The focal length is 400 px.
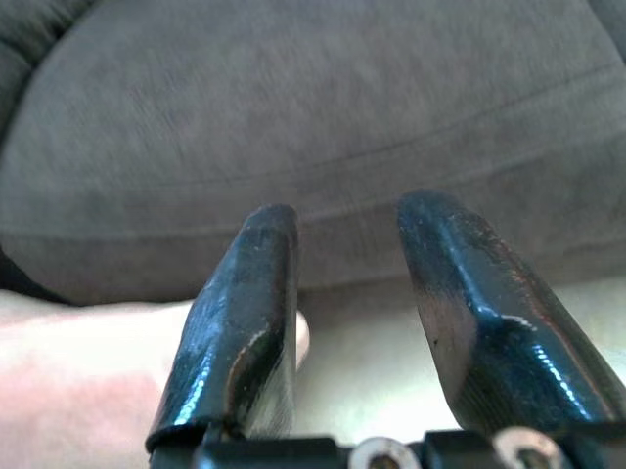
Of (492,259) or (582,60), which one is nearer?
(492,259)

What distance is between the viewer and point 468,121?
279mm

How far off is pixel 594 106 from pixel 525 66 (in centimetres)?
5.6

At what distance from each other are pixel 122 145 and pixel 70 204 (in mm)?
63

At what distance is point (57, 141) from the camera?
30.2 centimetres

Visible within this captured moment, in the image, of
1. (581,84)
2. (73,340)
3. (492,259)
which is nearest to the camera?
(492,259)

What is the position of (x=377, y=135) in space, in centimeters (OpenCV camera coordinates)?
(4.8, -6.5, 28.1)

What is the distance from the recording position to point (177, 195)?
0.297 meters

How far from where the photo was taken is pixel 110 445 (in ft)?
1.053

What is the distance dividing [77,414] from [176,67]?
0.295m

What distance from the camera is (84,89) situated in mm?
315

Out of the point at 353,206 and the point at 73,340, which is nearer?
the point at 353,206

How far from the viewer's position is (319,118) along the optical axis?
282 millimetres

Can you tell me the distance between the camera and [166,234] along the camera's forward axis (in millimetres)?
312

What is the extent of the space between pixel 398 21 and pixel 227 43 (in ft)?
0.435

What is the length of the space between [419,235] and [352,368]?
0.536 m

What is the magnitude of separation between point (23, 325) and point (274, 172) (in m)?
0.287

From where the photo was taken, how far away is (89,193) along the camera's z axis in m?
0.298

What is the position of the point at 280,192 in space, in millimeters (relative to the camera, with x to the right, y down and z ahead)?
(-23, -25, 297)

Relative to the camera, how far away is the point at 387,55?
0.283 metres

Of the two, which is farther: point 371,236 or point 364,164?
point 371,236

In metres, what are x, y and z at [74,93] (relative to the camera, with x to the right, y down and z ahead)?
(-0.191, -0.107, 0.316)

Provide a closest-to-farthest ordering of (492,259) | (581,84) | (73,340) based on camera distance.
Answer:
(492,259), (581,84), (73,340)
